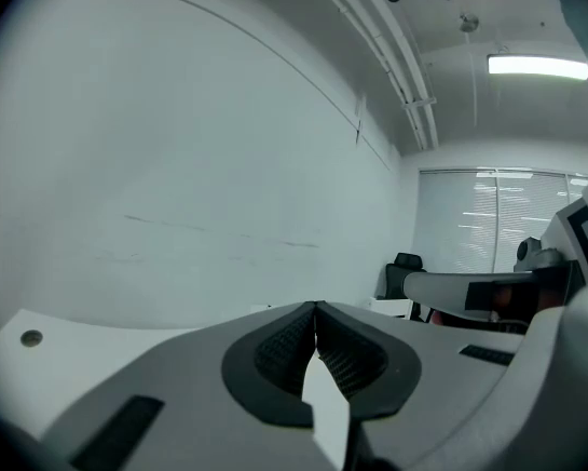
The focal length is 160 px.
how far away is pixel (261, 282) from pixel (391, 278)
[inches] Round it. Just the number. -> 63
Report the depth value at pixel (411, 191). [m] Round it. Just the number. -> 1.89
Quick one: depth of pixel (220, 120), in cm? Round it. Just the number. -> 58
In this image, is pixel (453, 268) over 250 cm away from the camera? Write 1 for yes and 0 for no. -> 0
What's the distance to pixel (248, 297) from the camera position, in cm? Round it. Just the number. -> 79
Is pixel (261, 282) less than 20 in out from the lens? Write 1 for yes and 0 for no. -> 0
